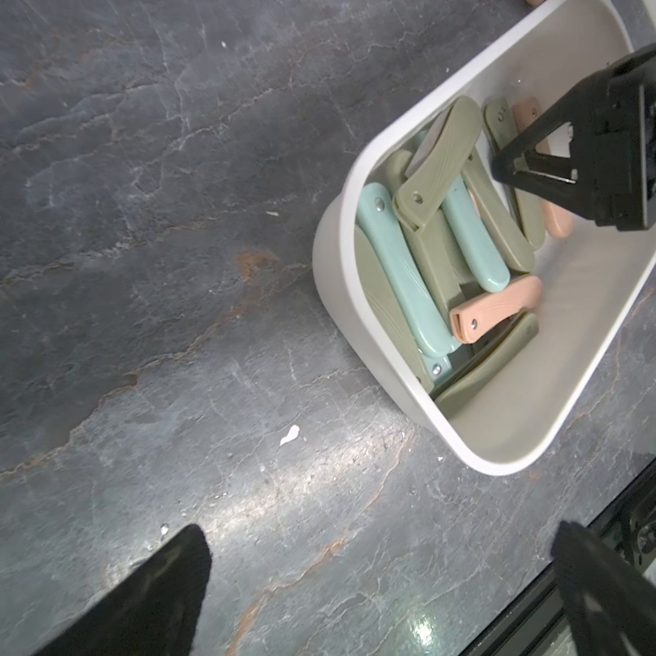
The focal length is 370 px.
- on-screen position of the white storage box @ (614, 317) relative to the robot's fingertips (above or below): above
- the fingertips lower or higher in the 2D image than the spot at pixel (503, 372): lower
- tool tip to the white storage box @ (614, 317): 20.5 centimeters
